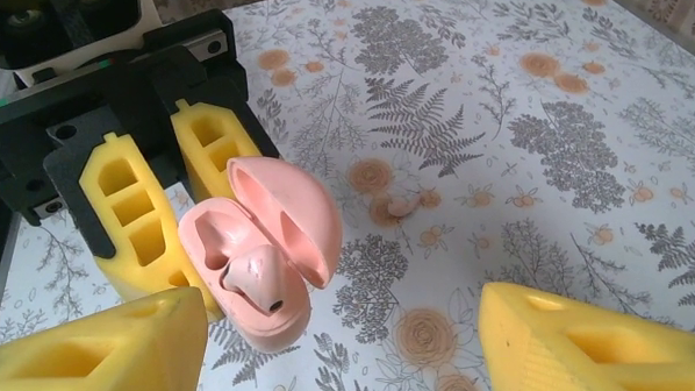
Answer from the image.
From the camera's view, compared with the earbud, is the orange printed rose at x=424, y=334 right or left? -> right
If you start at the earbud and move toward the orange printed rose in the picture, do you go down or up? -> down
Does sliding the earbud across to the orange printed rose bring it closer to the camera or take it farther from the camera? -> farther
